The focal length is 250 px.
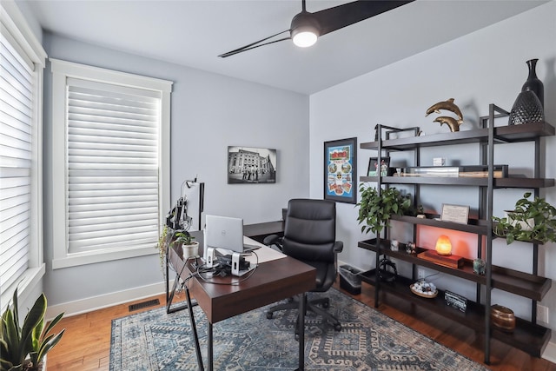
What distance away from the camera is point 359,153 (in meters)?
3.30

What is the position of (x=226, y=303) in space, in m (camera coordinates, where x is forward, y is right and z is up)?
(1.33, -0.27, -0.62)

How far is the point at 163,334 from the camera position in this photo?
6.94ft

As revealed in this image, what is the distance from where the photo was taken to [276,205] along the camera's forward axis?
372cm

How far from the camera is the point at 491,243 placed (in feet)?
5.92

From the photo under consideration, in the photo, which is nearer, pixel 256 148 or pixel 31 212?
pixel 31 212

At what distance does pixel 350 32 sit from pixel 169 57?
189 centimetres

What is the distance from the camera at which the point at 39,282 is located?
2215 millimetres

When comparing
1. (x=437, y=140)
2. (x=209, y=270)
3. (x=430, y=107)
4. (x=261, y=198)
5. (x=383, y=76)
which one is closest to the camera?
(x=209, y=270)

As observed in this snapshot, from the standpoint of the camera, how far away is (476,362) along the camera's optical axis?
181 cm

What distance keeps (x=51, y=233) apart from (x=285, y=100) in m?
3.14

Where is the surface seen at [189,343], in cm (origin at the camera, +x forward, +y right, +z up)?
(201, -70, -126)

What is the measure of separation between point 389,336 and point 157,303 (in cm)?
225

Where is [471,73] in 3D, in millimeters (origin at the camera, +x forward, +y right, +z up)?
(2291, 1756, 1018)

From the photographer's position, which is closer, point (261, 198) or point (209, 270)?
point (209, 270)

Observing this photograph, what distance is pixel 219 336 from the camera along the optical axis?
209 cm

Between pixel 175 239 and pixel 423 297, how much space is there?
230 centimetres

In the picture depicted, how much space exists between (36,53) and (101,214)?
4.80 feet

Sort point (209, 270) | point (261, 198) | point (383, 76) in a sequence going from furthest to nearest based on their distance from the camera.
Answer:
point (261, 198) > point (383, 76) > point (209, 270)

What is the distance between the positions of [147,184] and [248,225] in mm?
1345

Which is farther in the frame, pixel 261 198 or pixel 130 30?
pixel 261 198

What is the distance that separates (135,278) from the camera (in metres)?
2.74

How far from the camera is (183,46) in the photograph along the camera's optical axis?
2502 mm
